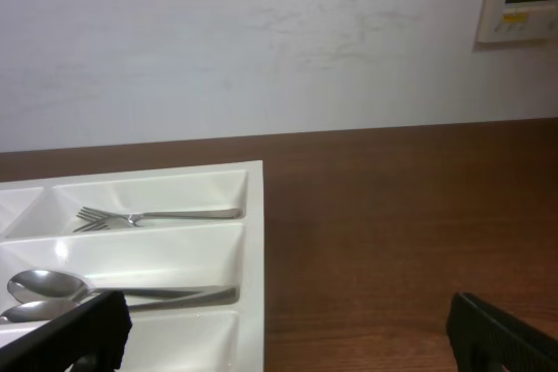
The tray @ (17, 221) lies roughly 389 mm from the fingertips.
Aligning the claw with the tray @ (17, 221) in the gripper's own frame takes 289 mm left and 113 mm down.
